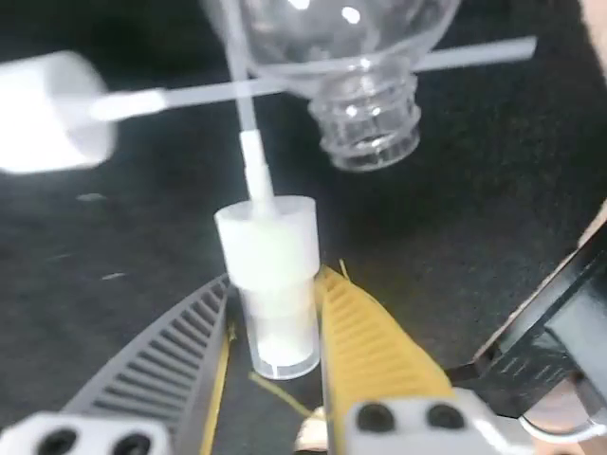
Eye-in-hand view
### Report the point-to-point distance between point (171, 414) and point (197, 180). Report lengths in inches. Tell me briefly.
As the crow flies, point (171, 414) to point (197, 180) is 2.7 in.

### Report the depth value at point (171, 414). Report lengths in inches. Tell me briefly.
The distance from the camera to point (171, 414) is 3.2 in.

### distance from camera to point (290, 271) (inches)? Tell me briefly.
Point (290, 271) sits 4.4 in from the camera.

### Quick sanity check: point (66, 374) more than 10 in out from the camera? Answer yes or no.
no

### quick q: point (132, 367) under 2 in from the cam? Answer yes or no.
no

